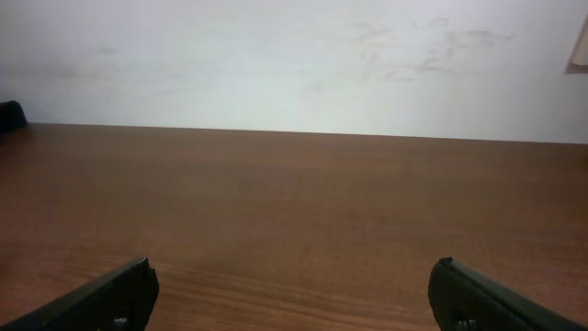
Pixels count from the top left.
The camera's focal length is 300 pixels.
the spot at (285,23) z-depth = 0.538 m
nearest pick (the spot at (16,97), the spot at (514,205)) = the spot at (514,205)
farther object (the spot at (97,129) | the spot at (363,78)) = the spot at (97,129)
